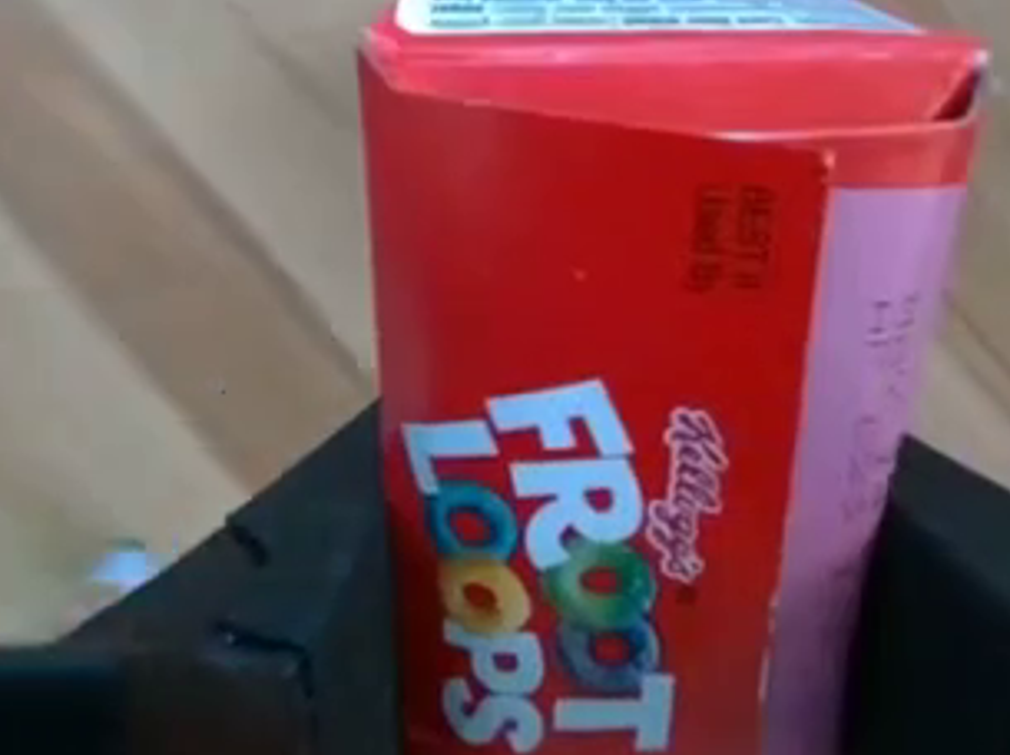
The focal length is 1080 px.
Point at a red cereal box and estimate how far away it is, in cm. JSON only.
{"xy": [670, 134], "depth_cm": 6.3}
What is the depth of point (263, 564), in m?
0.07
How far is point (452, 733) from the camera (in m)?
0.08
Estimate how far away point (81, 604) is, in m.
0.27
